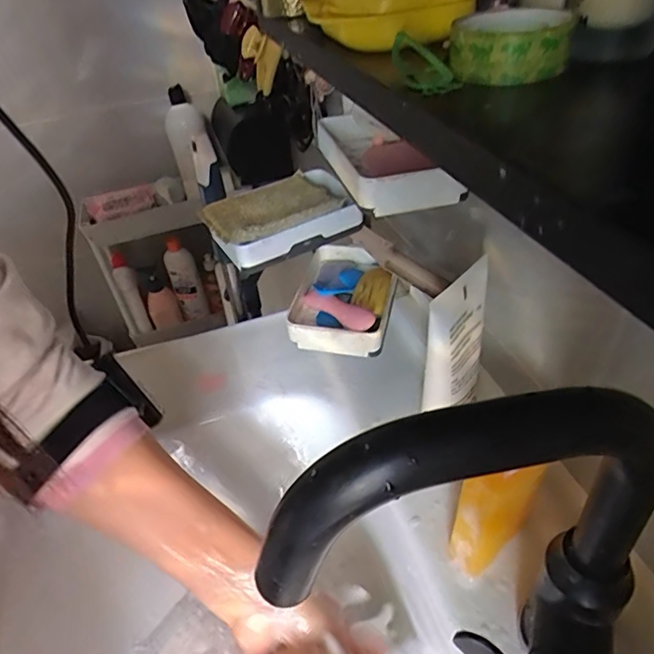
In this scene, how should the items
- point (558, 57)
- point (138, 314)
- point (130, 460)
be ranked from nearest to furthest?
1. point (558, 57)
2. point (130, 460)
3. point (138, 314)

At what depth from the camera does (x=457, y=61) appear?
0.658 feet

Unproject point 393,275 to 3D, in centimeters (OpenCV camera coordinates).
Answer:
(6.3, -4.9, 49.8)

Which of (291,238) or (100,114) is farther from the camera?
(100,114)

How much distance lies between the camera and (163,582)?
1.601ft

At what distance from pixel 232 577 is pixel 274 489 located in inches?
5.84

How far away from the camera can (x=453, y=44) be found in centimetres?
20.2

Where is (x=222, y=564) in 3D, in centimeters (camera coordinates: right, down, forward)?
(-7.3, 16.5, 36.5)

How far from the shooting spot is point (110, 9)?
106.9 centimetres

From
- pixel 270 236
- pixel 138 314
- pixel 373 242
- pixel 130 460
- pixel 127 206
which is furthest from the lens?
pixel 138 314

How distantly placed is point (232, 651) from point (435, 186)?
36.2 centimetres

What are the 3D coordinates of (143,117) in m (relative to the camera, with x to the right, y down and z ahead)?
(-0.390, -0.445, 1.118)

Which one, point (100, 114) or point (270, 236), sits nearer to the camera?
point (270, 236)

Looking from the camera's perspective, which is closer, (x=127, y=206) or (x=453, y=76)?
(x=453, y=76)

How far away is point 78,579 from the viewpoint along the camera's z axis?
44.2 centimetres

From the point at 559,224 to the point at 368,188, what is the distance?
24.4 centimetres

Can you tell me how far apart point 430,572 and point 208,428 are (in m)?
0.250

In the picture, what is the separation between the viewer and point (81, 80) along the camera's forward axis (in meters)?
1.102

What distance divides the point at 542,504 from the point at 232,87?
91.8cm

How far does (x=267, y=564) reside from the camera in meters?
0.188

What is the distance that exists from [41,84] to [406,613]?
1.194m

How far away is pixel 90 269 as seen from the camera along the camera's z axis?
1110 mm

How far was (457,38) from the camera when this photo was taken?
7.90 inches
